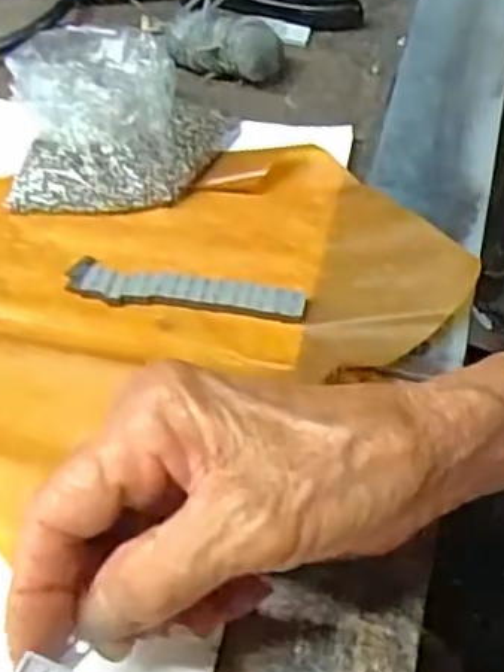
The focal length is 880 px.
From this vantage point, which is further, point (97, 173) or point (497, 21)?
point (497, 21)

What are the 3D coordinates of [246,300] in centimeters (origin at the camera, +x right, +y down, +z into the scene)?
(-0.1, -1.4, 34.1)

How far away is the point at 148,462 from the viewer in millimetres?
223

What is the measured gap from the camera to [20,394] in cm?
31.2

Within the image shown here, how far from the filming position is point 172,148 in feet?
1.243

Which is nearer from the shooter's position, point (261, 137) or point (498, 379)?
point (498, 379)

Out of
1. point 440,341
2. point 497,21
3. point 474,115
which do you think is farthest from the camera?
point 497,21

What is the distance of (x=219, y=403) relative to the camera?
22.4cm

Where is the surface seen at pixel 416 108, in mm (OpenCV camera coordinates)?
(79, -109, 413)

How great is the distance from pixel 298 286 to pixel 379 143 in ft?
0.299

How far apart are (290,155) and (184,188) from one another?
4.8 cm

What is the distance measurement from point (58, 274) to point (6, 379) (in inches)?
2.42

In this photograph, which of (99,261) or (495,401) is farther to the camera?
(99,261)

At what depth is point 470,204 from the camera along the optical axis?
0.366 metres

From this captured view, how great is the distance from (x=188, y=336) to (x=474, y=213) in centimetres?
13.0

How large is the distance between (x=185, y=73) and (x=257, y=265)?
13.9cm

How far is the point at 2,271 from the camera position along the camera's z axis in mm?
367

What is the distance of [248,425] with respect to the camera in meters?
0.220

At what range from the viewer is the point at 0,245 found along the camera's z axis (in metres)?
0.377

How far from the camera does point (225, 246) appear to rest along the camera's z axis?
1.202 ft

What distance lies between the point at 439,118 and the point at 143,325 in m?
0.176

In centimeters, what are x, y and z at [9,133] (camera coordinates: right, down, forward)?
(-11.3, -9.6, 43.3)

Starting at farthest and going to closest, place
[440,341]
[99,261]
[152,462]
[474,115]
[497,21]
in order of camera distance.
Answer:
[497,21], [474,115], [99,261], [440,341], [152,462]
